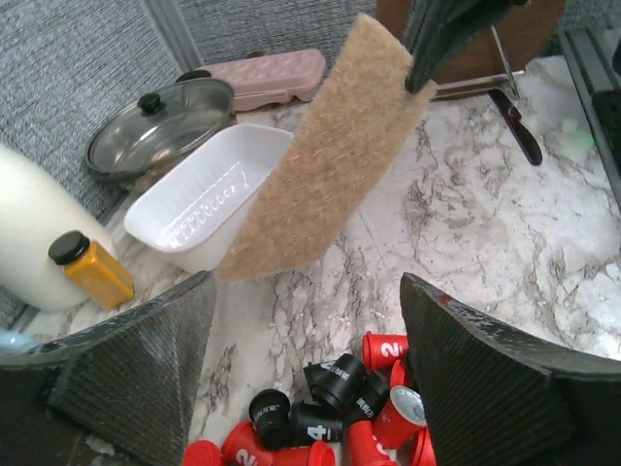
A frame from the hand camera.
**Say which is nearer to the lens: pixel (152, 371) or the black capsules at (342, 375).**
Pixel (152, 371).

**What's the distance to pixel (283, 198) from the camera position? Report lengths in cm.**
20.4 centimetres.

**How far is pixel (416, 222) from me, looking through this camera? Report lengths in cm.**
45.6 centimetres.

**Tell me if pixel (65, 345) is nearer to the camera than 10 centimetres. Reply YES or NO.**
YES.

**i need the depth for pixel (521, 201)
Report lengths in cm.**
43.7 centimetres.

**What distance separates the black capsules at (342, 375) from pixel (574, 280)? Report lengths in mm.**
243 millimetres.

